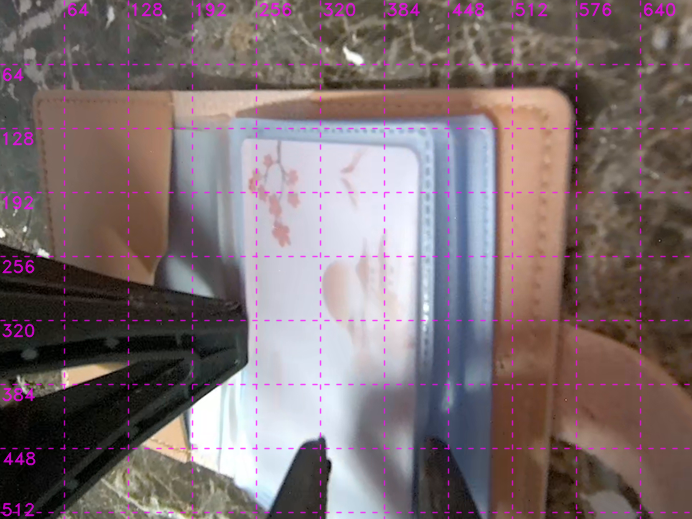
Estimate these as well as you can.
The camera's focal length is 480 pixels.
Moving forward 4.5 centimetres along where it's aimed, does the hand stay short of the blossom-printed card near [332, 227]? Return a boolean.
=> false
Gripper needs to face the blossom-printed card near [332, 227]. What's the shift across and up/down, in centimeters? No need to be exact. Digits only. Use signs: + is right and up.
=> (-1, 4)
